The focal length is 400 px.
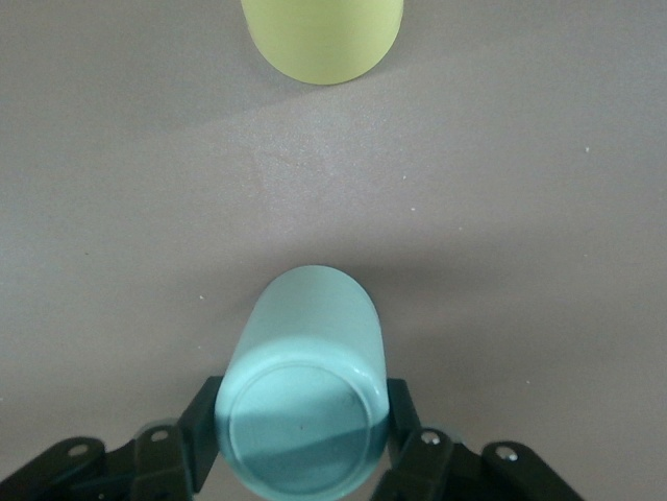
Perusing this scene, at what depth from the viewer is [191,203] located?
0.657 feet

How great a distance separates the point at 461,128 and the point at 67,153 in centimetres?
19.5

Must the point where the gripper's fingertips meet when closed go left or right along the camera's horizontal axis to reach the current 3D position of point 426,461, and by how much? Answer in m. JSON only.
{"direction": "right", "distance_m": 0.034}

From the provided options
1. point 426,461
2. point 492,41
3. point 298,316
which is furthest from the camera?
point 492,41

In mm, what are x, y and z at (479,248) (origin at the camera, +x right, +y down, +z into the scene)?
(71, -2, 199)

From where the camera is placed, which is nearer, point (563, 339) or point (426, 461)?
point (426, 461)

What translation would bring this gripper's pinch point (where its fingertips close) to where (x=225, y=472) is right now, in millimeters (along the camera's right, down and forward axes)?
(-48, 58, 50)

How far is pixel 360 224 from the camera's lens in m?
0.199

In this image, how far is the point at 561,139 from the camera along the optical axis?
0.633 ft

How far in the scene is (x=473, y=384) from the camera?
0.674ft

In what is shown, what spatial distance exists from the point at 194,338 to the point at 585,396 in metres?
0.203

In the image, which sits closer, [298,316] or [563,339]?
[298,316]

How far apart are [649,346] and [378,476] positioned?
0.504ft

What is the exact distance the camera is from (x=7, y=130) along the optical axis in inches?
7.85

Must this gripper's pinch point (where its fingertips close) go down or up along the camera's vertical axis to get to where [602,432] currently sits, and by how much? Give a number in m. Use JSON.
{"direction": "down", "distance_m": 0.033}

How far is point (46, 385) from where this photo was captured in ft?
0.694

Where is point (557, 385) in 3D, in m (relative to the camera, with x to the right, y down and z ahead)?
(0.113, 0.068, 0.204)

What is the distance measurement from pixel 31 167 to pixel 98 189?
0.036 m

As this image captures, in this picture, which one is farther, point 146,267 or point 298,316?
point 146,267

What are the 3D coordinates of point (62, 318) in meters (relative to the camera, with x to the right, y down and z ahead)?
(-0.143, 0.035, 0.208)

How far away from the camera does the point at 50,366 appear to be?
210 mm

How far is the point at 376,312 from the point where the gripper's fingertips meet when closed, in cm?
5.8

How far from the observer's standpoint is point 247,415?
12.4 cm

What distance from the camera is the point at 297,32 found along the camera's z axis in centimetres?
15.3

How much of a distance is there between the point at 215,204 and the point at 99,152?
6.3 cm

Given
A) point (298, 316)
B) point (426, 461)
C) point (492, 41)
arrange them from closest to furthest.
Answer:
point (426, 461), point (298, 316), point (492, 41)

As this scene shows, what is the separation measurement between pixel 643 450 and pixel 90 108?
12.97 inches
